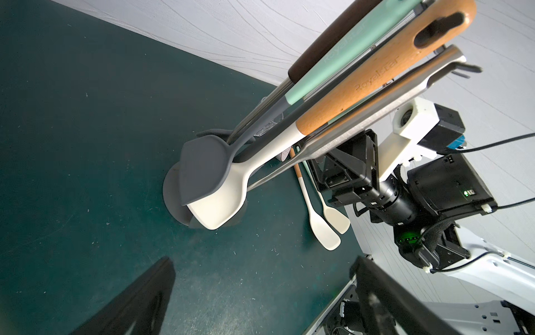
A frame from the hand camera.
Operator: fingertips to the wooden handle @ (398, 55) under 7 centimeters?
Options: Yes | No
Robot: No
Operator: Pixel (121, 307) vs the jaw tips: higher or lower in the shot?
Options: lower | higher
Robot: lower
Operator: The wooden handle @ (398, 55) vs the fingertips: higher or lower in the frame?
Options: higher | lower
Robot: higher
